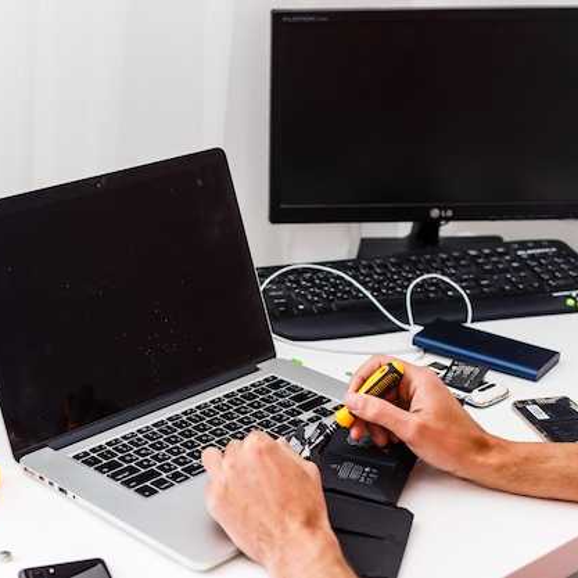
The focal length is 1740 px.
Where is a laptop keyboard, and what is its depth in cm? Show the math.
Position in the image: (200, 431)
Edges: (97, 470), (336, 401)
Apparent span = √((336 − 97)² + (470 − 401)²) = 249 px
Physical span ≈ 23.9 cm
Distance from the camera = focal length × physical span ÷ apparent span = 1740 × 23.9 ÷ 249 = 167.0 cm
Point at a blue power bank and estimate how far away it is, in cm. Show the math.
Position in the image: (485, 349)
Edges: (417, 333), (553, 366)
Apparent span = √((553 − 417)² + (366 − 333)²) = 140 px
Physical span ≈ 15.0 cm
Distance from the camera = focal length × physical span ÷ apparent span = 1740 × 15.0 ÷ 140 = 186.4 cm
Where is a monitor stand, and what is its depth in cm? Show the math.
Position in the image: (420, 241)
Edges: (359, 246), (502, 237)
Apparent span = √((502 − 359)² + (246 − 237)²) = 143 px
Physical span ≈ 17.9 cm
Distance from the camera = focal length × physical span ÷ apparent span = 1740 × 17.9 ÷ 143 = 217.8 cm
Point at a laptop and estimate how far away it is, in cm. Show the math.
Position in the image: (130, 340)
Edges: (68, 186), (218, 560)
Apparent span = √((218 − 68)² + (560 − 186)²) = 403 px
Physical span ≈ 39.1 cm
Distance from the camera = focal length × physical span ÷ apparent span = 1740 × 39.1 ÷ 403 = 168.8 cm
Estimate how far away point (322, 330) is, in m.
1.918
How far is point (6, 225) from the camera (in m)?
1.631
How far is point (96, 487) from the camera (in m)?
1.580
